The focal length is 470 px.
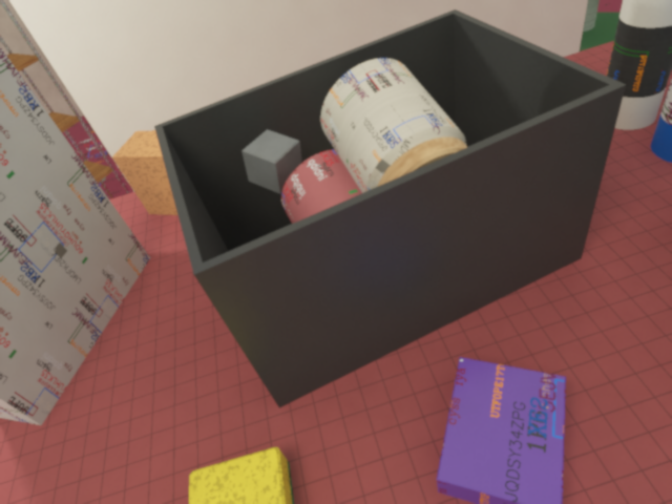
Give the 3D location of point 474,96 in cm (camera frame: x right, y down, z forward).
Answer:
(13.8, -15.5, 46.5)

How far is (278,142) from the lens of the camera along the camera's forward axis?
39.8 centimetres

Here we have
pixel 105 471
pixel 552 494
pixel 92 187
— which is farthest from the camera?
pixel 92 187

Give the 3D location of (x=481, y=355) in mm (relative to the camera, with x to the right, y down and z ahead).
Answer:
(118, 84, 380)

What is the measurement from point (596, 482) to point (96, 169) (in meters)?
2.042

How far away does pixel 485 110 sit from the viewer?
0.457m

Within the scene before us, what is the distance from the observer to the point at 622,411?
0.330 meters

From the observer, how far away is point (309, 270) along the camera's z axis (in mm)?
298

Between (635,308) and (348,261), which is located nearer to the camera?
(348,261)

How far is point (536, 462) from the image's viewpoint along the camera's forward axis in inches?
11.54

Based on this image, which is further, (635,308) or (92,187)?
(92,187)

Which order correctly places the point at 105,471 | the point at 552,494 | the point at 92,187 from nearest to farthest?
1. the point at 552,494
2. the point at 105,471
3. the point at 92,187

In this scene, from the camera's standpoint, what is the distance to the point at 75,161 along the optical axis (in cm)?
44.3

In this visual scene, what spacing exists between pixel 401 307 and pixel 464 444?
106mm

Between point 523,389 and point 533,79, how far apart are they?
0.241 metres

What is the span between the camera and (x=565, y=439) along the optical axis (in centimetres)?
32.4

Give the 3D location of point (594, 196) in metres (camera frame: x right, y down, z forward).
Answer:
(0.206, -0.044, 0.373)

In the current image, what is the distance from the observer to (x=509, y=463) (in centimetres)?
29.6

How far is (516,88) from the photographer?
15.78 inches

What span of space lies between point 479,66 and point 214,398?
384 millimetres

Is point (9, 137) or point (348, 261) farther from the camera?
point (9, 137)

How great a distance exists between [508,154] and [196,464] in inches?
12.78

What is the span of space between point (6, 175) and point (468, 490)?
42.0cm
